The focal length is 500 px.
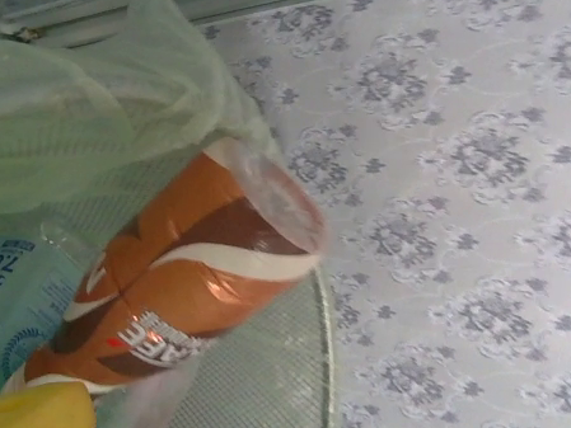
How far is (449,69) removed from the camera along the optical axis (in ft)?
1.09

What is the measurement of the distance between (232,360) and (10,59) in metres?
0.21

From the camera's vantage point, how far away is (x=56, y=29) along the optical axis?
449mm

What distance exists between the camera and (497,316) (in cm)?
34.8

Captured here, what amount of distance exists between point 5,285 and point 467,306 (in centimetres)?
29.3

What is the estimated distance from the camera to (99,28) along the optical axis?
438 mm

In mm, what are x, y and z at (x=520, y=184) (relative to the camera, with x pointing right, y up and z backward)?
(159, 20, -324)

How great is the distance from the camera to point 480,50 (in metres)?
0.32

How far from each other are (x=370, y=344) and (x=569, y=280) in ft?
0.52

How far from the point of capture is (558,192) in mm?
314

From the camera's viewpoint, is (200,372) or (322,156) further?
(322,156)

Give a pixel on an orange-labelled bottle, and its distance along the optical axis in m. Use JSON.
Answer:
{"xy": [187, 264], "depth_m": 0.165}

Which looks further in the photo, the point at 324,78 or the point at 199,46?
the point at 324,78

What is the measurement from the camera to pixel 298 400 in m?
0.28

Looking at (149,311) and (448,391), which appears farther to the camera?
(448,391)

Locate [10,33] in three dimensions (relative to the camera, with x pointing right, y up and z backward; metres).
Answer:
(-0.240, 0.158, -0.457)

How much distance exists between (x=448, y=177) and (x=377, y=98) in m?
0.08

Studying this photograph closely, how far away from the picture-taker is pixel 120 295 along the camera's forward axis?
17.7 cm
